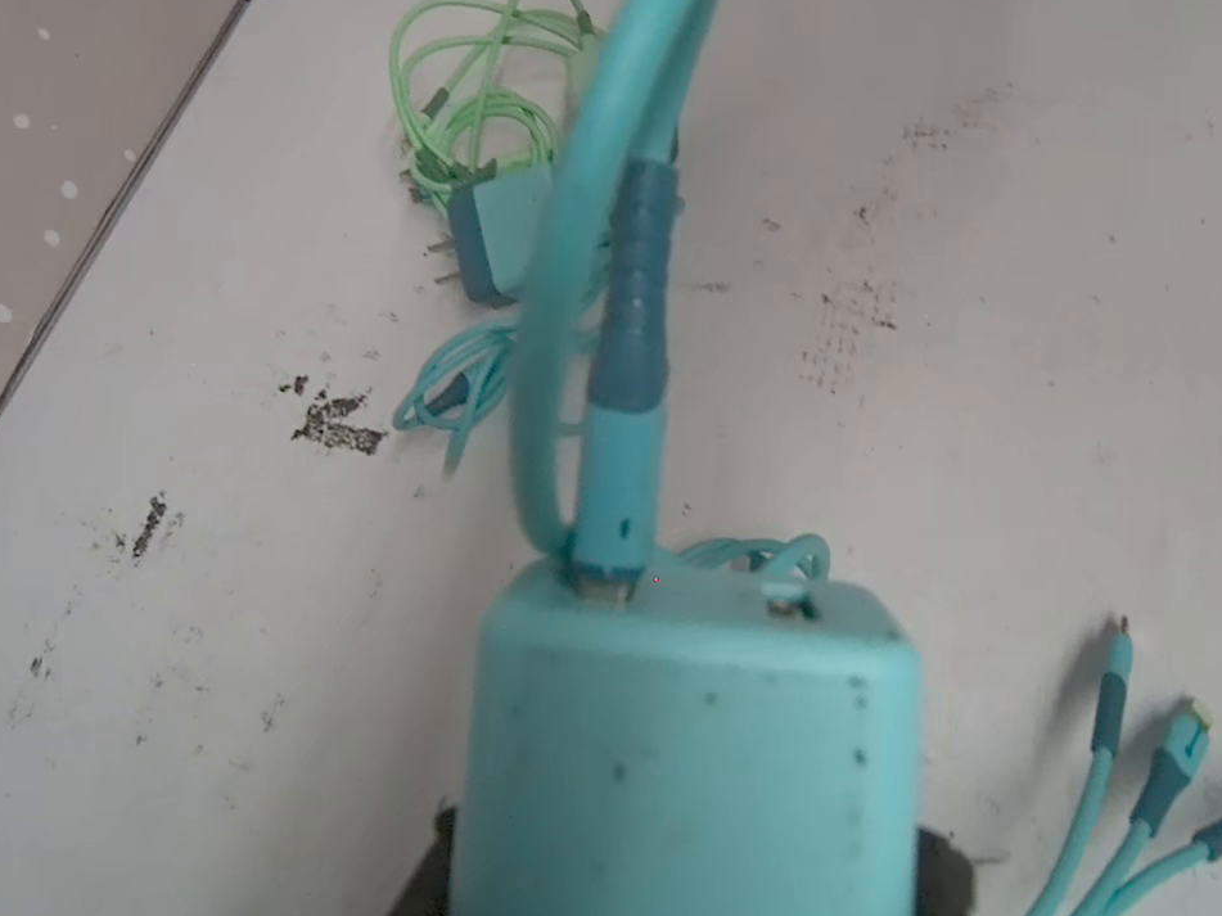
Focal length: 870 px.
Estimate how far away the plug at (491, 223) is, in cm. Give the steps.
Actual span ≈ 4.8 cm
Edges: (471, 298), (507, 169)
Span in pixels = sqrt((507 - 471)^2 + (298 - 169)^2) = 134 px
Distance = focal length * actual span / span in pixels = 870 * 4.8 / 134 = 31.2 cm
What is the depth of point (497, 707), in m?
0.075
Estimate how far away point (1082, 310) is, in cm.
26.9
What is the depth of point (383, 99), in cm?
45.6
